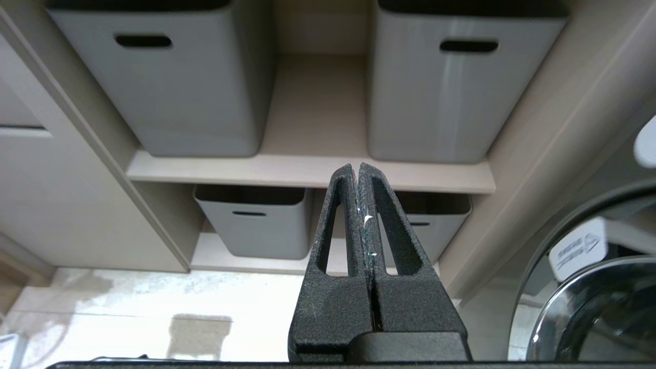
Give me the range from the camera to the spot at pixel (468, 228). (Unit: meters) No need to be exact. The spot at pixel (468, 228) is at a depth of 0.77 meters.
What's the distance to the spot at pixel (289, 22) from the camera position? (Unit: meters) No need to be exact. The spot at pixel (289, 22) has a depth from the camera of 0.86 meters.
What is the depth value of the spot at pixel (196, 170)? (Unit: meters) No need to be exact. The distance between the lens and the spot at pixel (196, 170) is 0.67 meters.
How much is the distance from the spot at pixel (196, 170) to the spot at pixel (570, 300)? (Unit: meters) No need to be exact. distance from the spot at pixel (196, 170) to the spot at pixel (570, 300) is roughly 0.65 meters
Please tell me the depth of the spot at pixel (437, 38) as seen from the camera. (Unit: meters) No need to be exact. The spot at pixel (437, 38) appears at a camera distance of 0.45 meters.
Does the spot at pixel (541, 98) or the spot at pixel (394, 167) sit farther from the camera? Of the spot at pixel (541, 98) and the spot at pixel (394, 167), the one sitting further away is the spot at pixel (394, 167).
